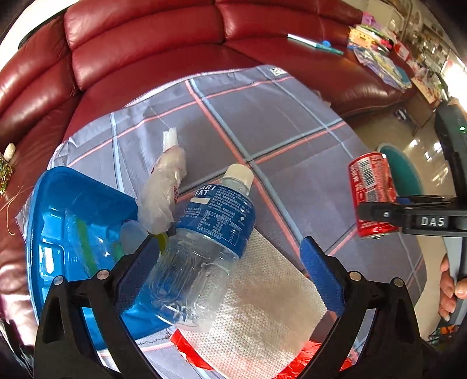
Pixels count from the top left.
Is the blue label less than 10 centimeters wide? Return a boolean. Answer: True
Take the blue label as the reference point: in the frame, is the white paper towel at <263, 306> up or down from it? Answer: Down.
